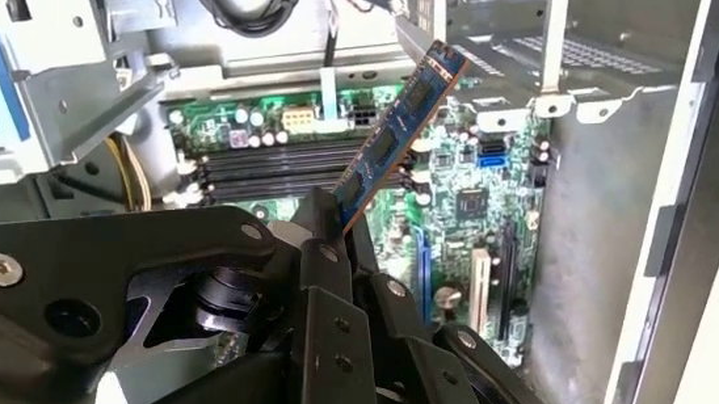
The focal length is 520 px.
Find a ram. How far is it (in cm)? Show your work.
Position in the image: (396, 138)
Opposite edges: (341, 214), (453, 49)
Apparent size = sqrt((453 - 341)**2 + (214 - 49)**2) = 199 px
Actual size ~ 5.1 cm
Depth = focal length * actual size / apparent size = 520 * 5.1 / 199 = 13.3 cm
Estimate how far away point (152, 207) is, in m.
0.373
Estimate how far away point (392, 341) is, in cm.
10.3
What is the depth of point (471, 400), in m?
0.088
